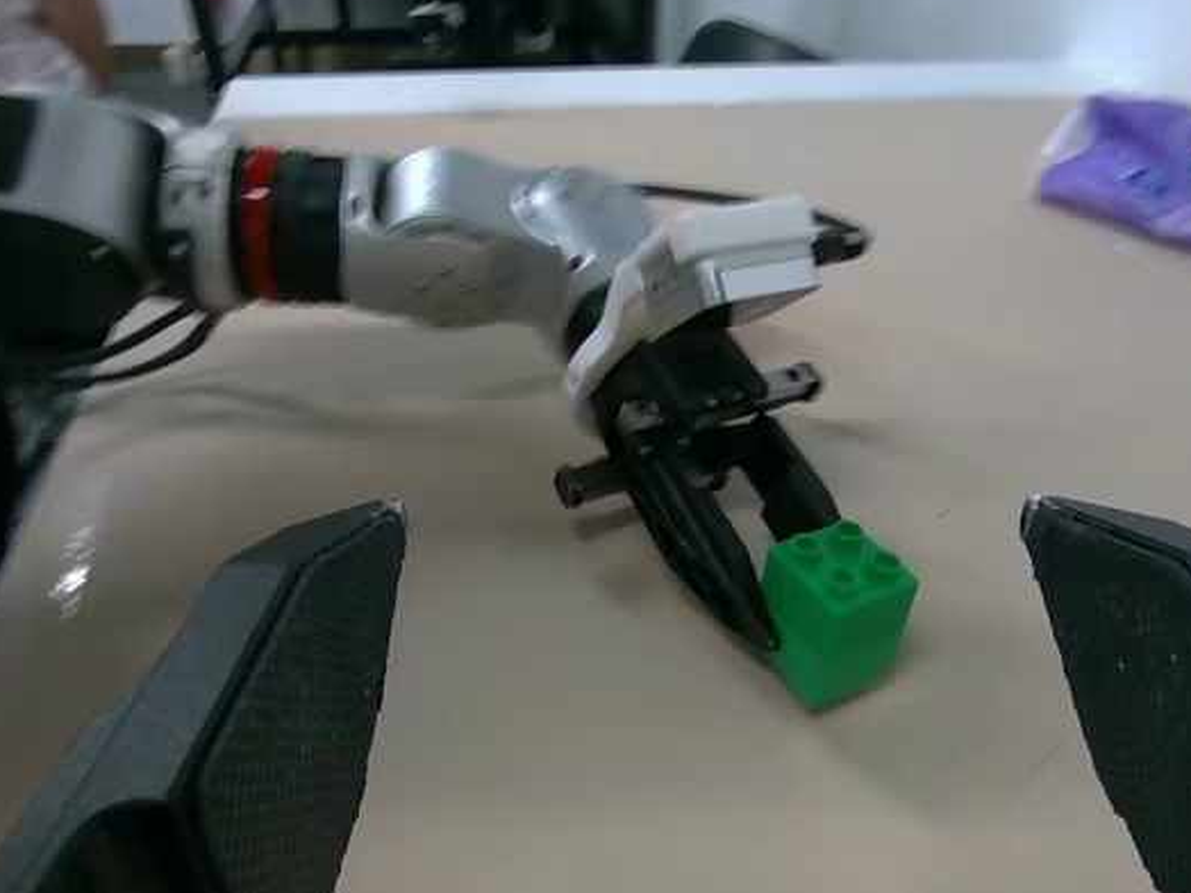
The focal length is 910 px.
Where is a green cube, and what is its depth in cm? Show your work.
Pixel: (839, 594)
Edge pixels: (813, 531), (865, 687)
Apparent span = √((865 - 813)² + (687 - 531)²) = 164 px
Physical span ≈ 4.8 cm
Distance = focal length × physical span / apparent span = 910 × 4.8 / 164 = 26.6 cm
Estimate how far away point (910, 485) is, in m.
0.35
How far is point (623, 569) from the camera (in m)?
0.30
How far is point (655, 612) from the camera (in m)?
0.29
